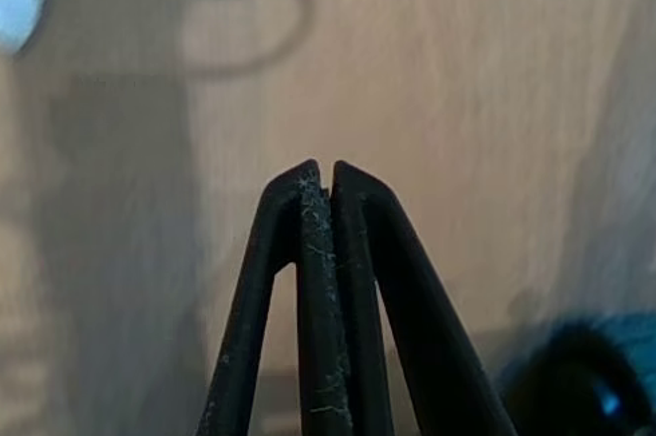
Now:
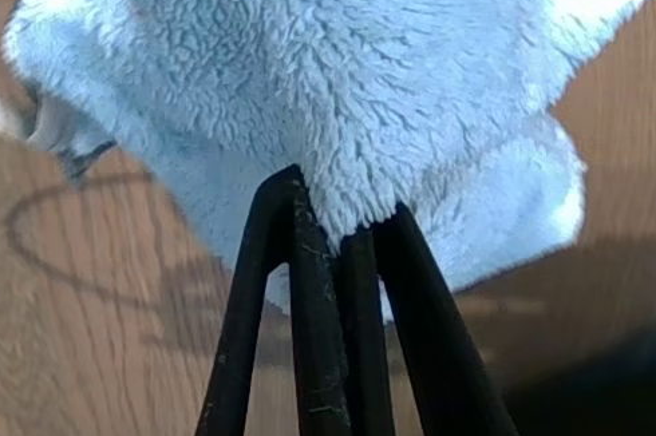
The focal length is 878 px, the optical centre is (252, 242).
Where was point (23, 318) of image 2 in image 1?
out of view
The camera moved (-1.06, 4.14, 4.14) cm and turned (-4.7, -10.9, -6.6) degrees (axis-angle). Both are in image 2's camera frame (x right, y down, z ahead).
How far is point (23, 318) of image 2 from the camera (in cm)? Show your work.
In image 1: out of view, so can't triangulate
Depth: about 55.6 cm
